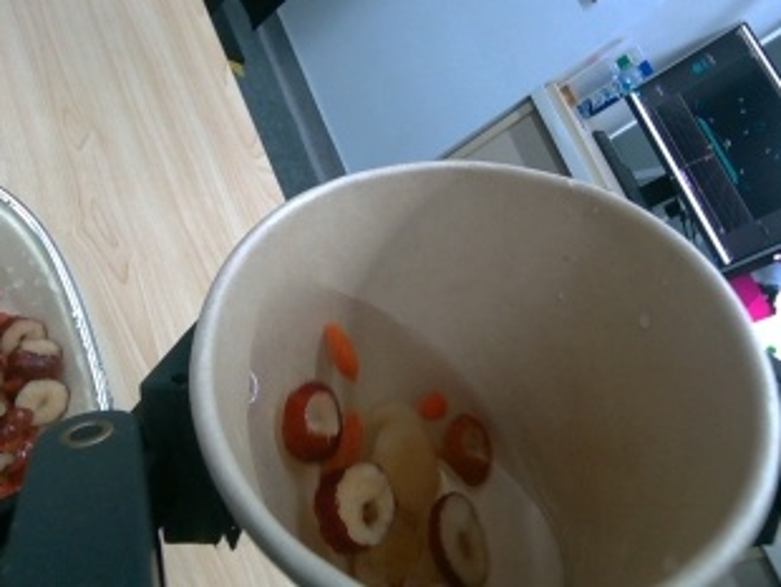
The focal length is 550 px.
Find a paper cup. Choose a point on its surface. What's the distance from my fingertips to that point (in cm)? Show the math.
Where the fingertips would meet: at (444, 326), depth ≈ 11.2 cm
Paper cup: at (575, 296), depth ≈ 10.2 cm
Forward = object depth − fingertip depth = 10.2 − 11.2 = -1.0 cm
Right of the fingertips ≈ 2.4 cm
Down from the fingertips ≈ -0.6 cm
Total distance = √(forward² + right² + down²) = √((-1.0)² + 2.4² + (-0.6)²) = 2.7 cm
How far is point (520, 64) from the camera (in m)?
1.43
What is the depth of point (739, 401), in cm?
7.2
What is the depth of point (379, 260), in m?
0.10
